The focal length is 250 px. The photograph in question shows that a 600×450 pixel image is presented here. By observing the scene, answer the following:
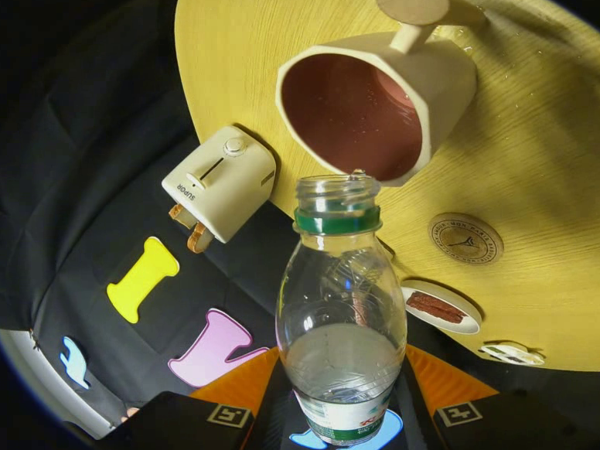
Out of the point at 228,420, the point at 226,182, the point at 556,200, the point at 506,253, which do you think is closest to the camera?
the point at 228,420

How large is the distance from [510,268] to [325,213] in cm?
28.0

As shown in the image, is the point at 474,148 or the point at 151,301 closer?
the point at 474,148

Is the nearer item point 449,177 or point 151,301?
point 449,177

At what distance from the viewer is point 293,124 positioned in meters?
0.137

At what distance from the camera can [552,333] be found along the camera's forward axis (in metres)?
0.214

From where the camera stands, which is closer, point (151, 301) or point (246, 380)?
point (246, 380)

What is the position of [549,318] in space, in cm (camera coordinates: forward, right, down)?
(20.5, 35.6, 15.2)

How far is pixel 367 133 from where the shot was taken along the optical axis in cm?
14.8

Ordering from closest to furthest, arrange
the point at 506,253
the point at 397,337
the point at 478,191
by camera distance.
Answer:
the point at 397,337, the point at 478,191, the point at 506,253

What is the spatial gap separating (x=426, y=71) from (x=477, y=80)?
8.0 cm

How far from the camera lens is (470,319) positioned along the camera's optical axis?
1.156 ft

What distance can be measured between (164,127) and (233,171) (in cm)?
72.7

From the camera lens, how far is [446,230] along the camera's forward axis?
0.860 feet

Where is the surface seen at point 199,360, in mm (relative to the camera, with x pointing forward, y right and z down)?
(590, -312, 428)

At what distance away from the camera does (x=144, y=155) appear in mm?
842

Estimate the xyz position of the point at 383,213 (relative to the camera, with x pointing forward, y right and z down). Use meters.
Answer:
(0.342, 0.116, -0.019)

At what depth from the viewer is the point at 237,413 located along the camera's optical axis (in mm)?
66

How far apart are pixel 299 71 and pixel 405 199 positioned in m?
0.221

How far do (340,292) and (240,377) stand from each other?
0.072 meters

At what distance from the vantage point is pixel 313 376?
0.282 feet

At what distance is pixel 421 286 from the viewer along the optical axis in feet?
1.285

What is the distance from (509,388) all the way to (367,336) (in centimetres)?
97.3
